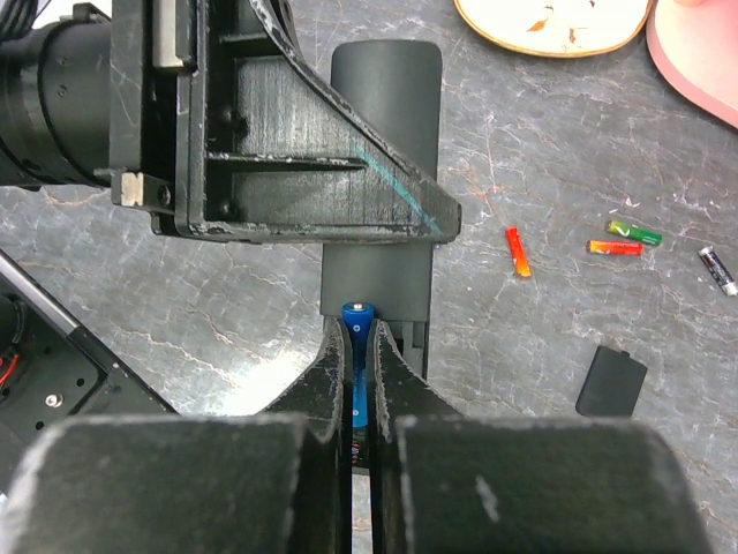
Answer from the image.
Input: Estimate how far from the lens the blue battery @ (359, 322) is. [mm]
Output: 143
Input: Would you say the bench @ (232, 300) or the remote @ (381, 278) is farther from the camera?
Output: bench
Input: Based on this photo, what's the distance between the blue battery @ (359, 322) and the remote @ (381, 278) (mm)?
Output: 18
Input: Give me the depth of the spot at pixel (680, 454). [mm]
Output: 328
Input: In terms of depth, which comes first from the camera: the spot at pixel (707, 95) or the spot at pixel (406, 126)?
Output: spot at pixel (406, 126)
Input: Compute the depth of the spot at pixel (420, 216) in camera coordinates. [mm]
Output: 143
